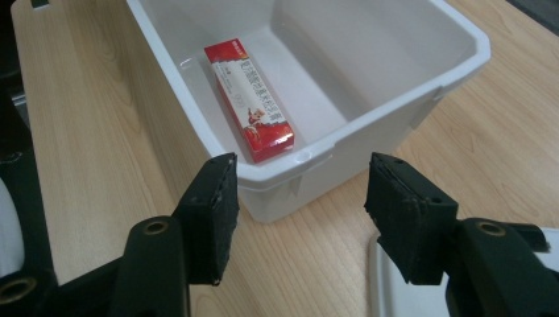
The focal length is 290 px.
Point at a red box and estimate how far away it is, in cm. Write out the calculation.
Location: (248, 99)
Edge pixels: (231, 106), (267, 90)
Span in the image = √((267 - 231)² + (106 - 90)²) = 39 px
Physical span ≈ 3.9 cm
Distance from the camera = focal length · physical span / span in the image = 290 · 3.9 / 39 = 29.0 cm
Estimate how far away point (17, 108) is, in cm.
38.7
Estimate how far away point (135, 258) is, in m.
0.059
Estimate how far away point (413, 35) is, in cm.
21.3
